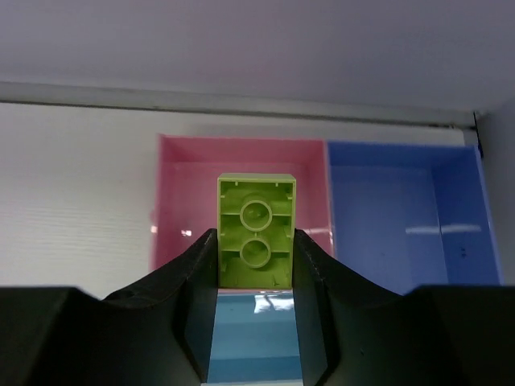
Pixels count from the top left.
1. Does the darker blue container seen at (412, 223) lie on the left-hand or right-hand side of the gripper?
Right.
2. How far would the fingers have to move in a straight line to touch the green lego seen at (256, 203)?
0.027 meters.
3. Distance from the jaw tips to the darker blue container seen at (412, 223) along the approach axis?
0.143 meters.
